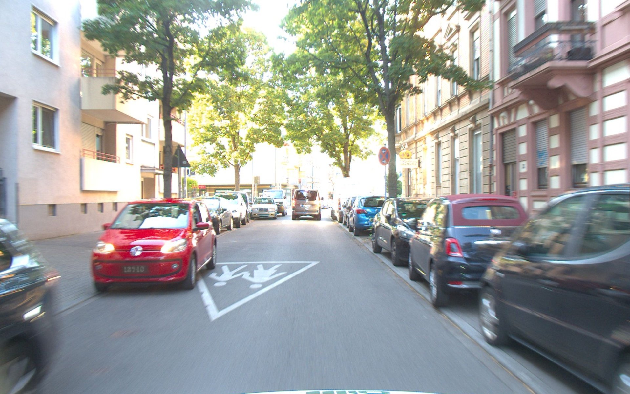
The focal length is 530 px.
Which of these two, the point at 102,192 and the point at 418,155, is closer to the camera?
the point at 102,192

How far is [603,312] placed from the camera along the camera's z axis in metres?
3.54

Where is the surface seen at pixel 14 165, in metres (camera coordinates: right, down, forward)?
(-8.72, -0.76, 15.13)

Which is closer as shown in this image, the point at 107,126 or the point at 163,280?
the point at 163,280

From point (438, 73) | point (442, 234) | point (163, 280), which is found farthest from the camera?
point (438, 73)

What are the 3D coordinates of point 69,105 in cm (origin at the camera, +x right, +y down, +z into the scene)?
(-872, -292, 1843)

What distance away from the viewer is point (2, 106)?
15132mm

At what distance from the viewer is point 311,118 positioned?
35292mm

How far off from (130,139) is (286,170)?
5055 centimetres

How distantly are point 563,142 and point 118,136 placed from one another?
1784cm

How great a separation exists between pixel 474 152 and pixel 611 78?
10.1m

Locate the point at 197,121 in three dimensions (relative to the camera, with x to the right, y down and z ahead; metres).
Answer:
(-8.51, -4.78, 36.84)

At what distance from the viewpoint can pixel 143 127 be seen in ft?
89.8

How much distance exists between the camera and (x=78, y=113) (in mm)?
19107

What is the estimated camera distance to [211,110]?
39600 mm

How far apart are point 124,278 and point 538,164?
12342mm

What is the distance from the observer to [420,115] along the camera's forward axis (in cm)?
3066

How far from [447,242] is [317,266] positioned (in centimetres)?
490

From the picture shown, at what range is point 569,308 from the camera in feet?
12.9

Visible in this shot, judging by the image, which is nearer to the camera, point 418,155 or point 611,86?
point 611,86

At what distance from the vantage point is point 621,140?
1121 centimetres

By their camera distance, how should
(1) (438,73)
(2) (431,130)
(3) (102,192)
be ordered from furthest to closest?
(2) (431,130)
(3) (102,192)
(1) (438,73)

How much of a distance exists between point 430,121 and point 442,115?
7.66ft
